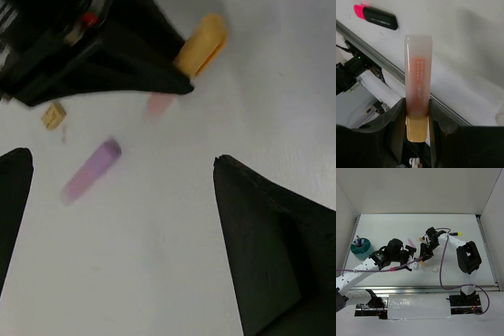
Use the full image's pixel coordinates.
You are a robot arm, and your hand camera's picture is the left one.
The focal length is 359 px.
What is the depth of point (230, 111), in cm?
32.2
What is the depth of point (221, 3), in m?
0.316
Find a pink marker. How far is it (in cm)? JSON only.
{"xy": [90, 170], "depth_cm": 42.8}
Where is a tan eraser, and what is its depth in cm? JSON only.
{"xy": [55, 116], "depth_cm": 44.8}
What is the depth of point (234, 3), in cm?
30.9
